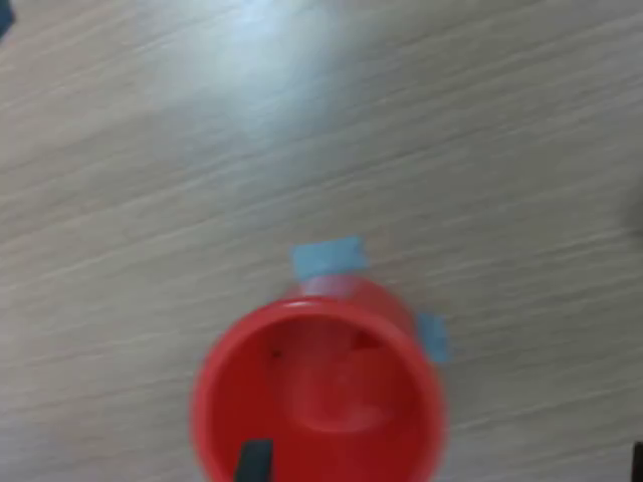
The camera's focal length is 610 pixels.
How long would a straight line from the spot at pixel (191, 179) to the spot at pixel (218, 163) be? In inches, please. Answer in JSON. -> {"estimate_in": 0.6}
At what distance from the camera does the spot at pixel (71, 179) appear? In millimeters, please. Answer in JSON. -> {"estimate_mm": 302}
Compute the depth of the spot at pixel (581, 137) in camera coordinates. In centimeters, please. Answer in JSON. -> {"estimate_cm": 26.4}
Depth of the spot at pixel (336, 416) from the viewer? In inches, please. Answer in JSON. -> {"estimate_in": 11.8}
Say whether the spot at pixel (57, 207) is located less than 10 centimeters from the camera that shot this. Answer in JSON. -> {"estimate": false}
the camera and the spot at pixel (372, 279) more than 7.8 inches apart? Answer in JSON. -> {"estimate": true}
